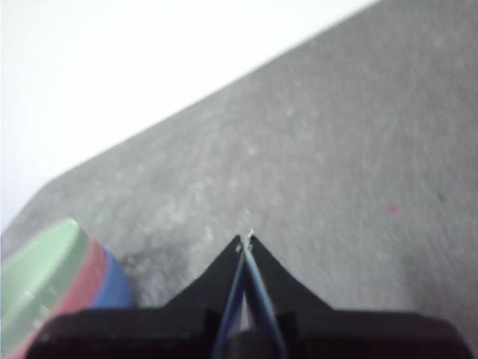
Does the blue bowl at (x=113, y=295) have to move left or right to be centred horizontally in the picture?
right
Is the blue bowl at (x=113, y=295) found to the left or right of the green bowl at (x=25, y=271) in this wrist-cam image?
right
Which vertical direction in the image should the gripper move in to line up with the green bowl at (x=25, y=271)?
down
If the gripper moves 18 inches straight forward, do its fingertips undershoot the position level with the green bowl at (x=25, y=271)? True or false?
false
